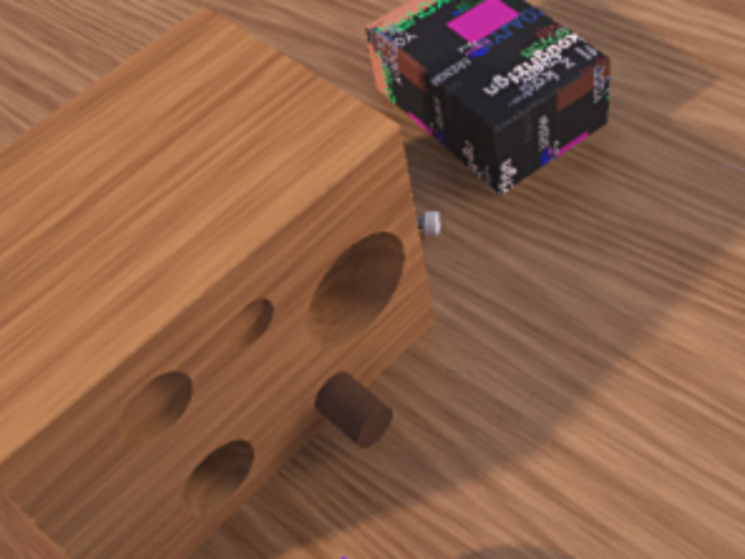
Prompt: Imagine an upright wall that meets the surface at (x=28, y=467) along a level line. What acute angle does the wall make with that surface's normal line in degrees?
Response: 90 degrees

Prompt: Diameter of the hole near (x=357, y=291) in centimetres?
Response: 4 cm

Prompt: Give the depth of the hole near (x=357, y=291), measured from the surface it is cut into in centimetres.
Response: 2 cm

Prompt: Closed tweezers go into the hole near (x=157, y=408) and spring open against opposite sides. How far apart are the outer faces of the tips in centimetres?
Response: 2 cm

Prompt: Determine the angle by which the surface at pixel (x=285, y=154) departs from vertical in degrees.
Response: 90 degrees

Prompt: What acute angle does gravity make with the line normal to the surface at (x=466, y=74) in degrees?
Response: 0 degrees

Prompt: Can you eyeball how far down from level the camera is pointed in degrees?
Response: 53 degrees

